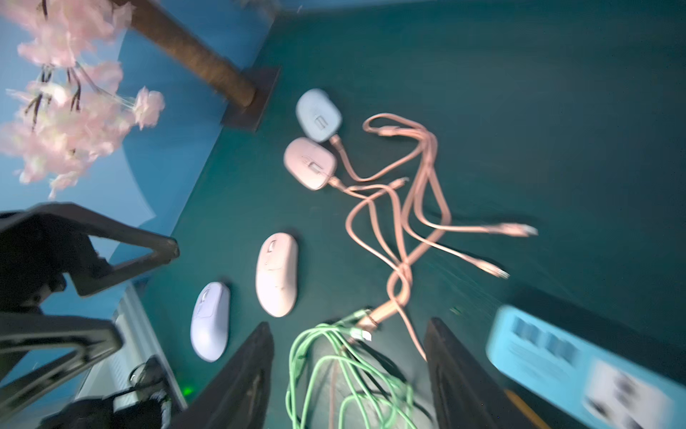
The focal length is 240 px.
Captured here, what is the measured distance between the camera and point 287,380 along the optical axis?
32.1 cm

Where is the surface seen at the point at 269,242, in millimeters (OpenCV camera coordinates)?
(-114, 59, 369)

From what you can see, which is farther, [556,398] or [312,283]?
[312,283]

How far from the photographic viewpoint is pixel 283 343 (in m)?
0.339

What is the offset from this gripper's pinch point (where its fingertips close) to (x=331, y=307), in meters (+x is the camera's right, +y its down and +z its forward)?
(-0.017, 0.079, 0.222)

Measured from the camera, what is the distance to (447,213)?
0.910ft

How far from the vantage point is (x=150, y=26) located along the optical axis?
374 millimetres

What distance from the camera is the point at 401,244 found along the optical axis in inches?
11.54

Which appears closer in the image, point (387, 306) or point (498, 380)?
point (498, 380)

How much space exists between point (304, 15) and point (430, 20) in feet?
0.997

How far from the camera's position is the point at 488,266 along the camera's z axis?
0.795 ft

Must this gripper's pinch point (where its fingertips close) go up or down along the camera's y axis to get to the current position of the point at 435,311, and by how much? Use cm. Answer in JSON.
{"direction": "down", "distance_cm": 6.0}

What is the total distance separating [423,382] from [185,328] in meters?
0.433

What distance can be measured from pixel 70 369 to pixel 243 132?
1.589ft

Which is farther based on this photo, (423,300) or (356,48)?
(356,48)

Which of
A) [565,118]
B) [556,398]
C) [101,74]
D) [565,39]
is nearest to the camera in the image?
[556,398]

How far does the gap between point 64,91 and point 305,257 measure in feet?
1.221

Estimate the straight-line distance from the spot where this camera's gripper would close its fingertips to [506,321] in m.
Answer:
0.181

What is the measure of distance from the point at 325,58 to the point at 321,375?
483 millimetres

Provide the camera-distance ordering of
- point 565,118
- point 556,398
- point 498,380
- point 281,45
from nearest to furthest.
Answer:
point 556,398 < point 498,380 < point 565,118 < point 281,45

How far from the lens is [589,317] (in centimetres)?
20.1

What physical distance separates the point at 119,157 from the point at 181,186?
127 millimetres

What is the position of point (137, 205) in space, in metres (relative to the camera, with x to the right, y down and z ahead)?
(-0.473, 0.009, 0.550)

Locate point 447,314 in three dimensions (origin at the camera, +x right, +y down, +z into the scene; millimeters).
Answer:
(109, 110, 251)

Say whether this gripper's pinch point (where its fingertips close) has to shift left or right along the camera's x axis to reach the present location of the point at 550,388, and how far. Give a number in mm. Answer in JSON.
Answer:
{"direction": "right", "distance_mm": 155}

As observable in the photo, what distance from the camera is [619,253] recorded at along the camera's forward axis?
0.203 m

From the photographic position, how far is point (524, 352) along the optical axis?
7.60 inches
